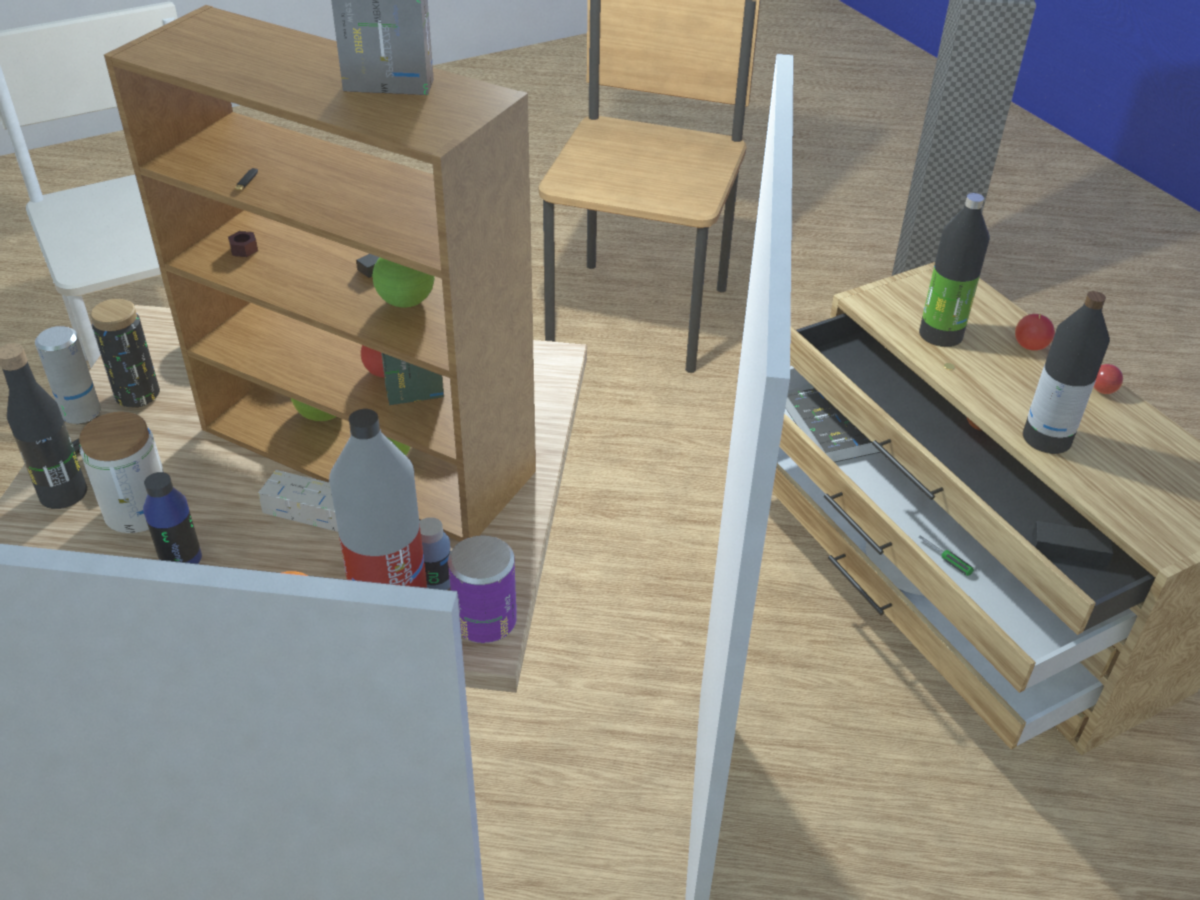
Where along the depth axis is the can at [484, 588], counting from the camera? No need to be exact. Use a full sentence.

From the look of it, the can at [484, 588] is 1.4 meters from the camera.

Of the nut at [243, 243] and the surface at [93, 351], which sits deeper in the scene? Use a full sentence.

Looking at the nut at [243, 243] and the surface at [93, 351], the one further back is the surface at [93, 351].

Depth reading at the jar at [124, 353]? No need to be exact. Use a full sentence.

The distance from the camera to the jar at [124, 353] comes out to 1.7 meters.

Estimate how far from the lens the surface at [98, 344] is. No need to be exact. Use a full sentence.

The surface at [98, 344] is at a depth of 1.7 meters.

How far does the jar at [124, 353] sit from the can at [484, 588]? No need to be exact. Use a full sentence.

In the real scene, the can at [484, 588] and the jar at [124, 353] are separated by 0.7 meters, point to point.

